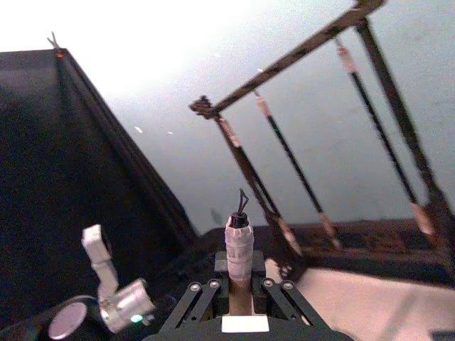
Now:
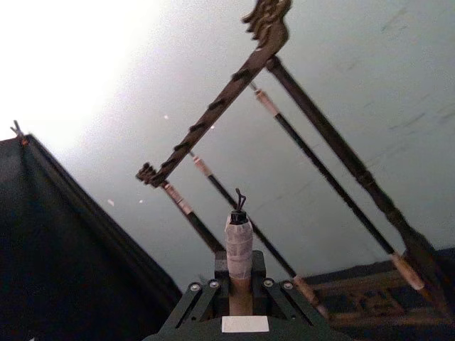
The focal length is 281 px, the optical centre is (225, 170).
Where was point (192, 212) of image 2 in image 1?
[240, 147]
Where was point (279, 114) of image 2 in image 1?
[354, 72]
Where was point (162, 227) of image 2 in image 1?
[186, 160]
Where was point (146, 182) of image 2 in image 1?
[198, 113]
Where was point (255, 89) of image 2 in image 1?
[338, 45]
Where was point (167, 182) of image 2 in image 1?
[220, 116]
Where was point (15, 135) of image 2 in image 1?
[51, 46]
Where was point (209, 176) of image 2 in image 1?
[268, 117]
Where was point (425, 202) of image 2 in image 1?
[444, 174]
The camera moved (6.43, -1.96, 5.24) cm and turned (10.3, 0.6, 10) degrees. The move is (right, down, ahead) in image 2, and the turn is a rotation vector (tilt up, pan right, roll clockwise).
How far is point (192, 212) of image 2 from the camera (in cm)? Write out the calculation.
In image 1: (240, 147)
Lens distortion: small
Without the rotation = (240, 147) rotated by (-10.3, -0.6, -10) degrees = (237, 195)
Shift in x = 237 - 192 = 45 px
Pixels from centre = 237 - 225 = 12 px
Depth = (focal length * move right - pixels from centre * move ahead) / shift = (281 * 6.43 - 12 * 5.24) / 45 = (1806.83 - 62.88) / 45 = 1743.95 / 45 = 38.8 cm
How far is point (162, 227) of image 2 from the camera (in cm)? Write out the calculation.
In image 1: (186, 160)
Lens distortion: small
Without the rotation = (186, 160) rotated by (-10.3, -0.6, -10) degrees = (186, 218)
Shift in x = 186 - 162 = 24 px
Pixels from centre = 186 - 225 = -39 px
Depth = (focal length * move right - pixels from centre * move ahead) / shift = (281 * 6.43 - (-39) * 5.24) / 24 = (1806.83 - (-204.36)) / 24 = 2011.19 / 24 = 83.8 cm
